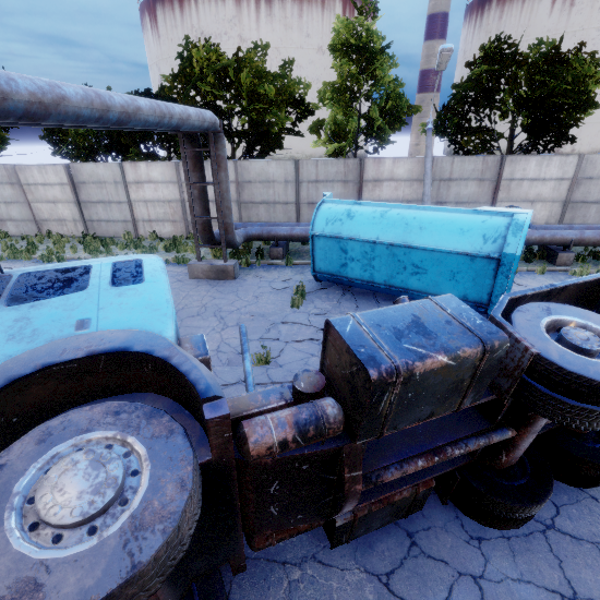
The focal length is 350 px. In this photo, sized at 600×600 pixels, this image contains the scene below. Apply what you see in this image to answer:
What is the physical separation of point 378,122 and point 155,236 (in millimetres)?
13342

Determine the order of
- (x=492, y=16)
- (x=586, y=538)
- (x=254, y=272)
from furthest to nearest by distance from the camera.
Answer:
(x=492, y=16)
(x=254, y=272)
(x=586, y=538)

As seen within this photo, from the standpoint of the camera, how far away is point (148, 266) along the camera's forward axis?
399 centimetres

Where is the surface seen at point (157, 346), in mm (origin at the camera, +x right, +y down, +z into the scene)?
(-1144, 378, 2770)

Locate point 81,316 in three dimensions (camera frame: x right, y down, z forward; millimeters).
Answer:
(-1986, 160, 3133)

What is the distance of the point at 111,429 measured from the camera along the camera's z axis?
7.44 feet

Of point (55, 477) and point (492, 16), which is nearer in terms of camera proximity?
point (55, 477)

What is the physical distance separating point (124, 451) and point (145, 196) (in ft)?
59.3

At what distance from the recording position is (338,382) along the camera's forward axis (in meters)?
3.16

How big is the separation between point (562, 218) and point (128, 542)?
1917 centimetres

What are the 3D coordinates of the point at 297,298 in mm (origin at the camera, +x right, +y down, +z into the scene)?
(-85, -22, 10392)

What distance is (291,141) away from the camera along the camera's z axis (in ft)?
248

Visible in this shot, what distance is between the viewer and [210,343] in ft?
28.6

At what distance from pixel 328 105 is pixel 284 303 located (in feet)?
50.6

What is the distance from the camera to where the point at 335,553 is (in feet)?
13.5

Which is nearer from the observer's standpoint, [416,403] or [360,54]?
[416,403]

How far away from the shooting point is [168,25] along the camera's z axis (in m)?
71.4

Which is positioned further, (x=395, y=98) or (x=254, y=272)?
(x=395, y=98)

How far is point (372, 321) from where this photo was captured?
307cm

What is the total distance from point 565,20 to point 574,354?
8953cm

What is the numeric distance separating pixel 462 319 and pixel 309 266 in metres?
11.0

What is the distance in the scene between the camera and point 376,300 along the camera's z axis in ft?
35.4

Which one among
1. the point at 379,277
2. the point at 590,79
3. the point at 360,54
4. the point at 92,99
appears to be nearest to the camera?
the point at 92,99
